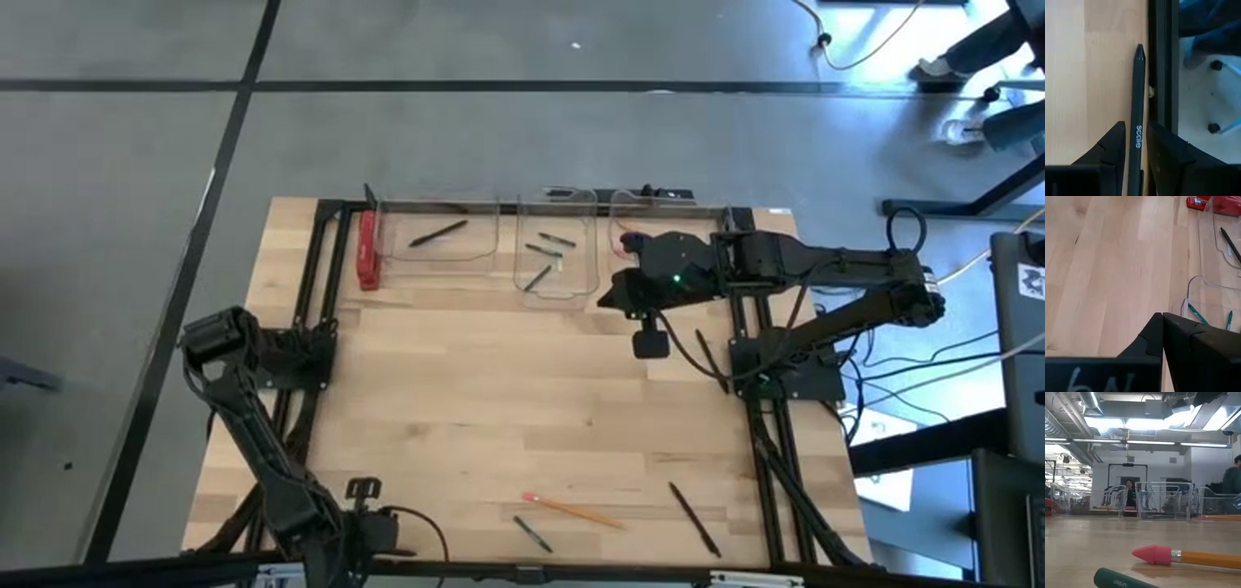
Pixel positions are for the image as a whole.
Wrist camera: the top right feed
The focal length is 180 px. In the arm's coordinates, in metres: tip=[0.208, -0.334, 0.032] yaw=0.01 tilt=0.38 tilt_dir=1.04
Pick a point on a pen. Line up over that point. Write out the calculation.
Pen: at (1137, 117)
Going straight down, the gripper lands at: (1121, 121)
Gap right in the picture: about 0.011 m
Gap up in the picture: about 0.004 m
Picture right, in the arm's axes = (cos(yaw), sin(yaw)) = (cos(0.01), sin(0.01)) = (1.000, 0.010)
Picture up, in the arm's axes = (-sin(yaw), cos(yaw)) = (-0.010, 1.000)
Move = gap right * picture right + gap up * picture up = 0.011 * (1.000, 0.010) + 0.004 * (-0.010, 1.000) = (0.011, 0.004) m
Goal = tip + move = (0.208, -0.334) + (0.011, 0.004) = (0.219, -0.330) m
Distance to move = sqrt(0.011^2 + 0.004^2) = 0.012 m
Already lined up (within 0.02 m)? 0.012 < 0.02, so yes
